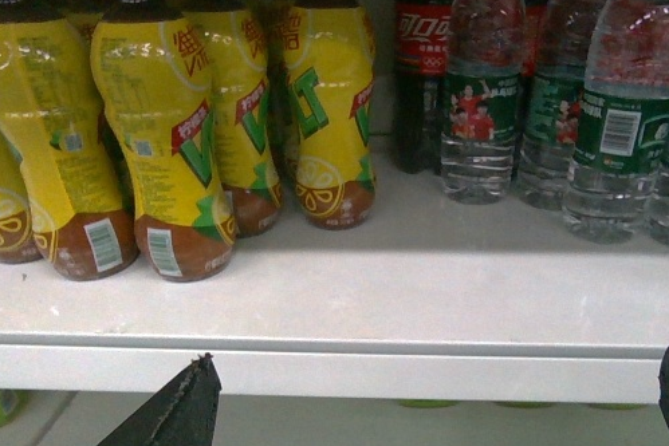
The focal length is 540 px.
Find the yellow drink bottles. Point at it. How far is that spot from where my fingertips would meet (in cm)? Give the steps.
Where the fingertips would meet: at (433, 383), depth ~ 10.0 cm
Yellow drink bottles: at (168, 114), depth ~ 31.4 cm
Ahead = object depth - fingertip depth = 31.4 - 10.0 = 21.4 cm
Right of the fingertips ~ -13.7 cm
Down from the fingertips ~ -10.9 cm
Straight-line distance = sqrt(ahead**2 + right**2 + down**2) = sqrt(21.4**2 + (-13.7)**2 + (-10.9)**2) = 27.6 cm
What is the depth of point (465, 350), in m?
0.33
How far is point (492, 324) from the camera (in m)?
0.34
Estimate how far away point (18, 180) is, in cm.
36.9
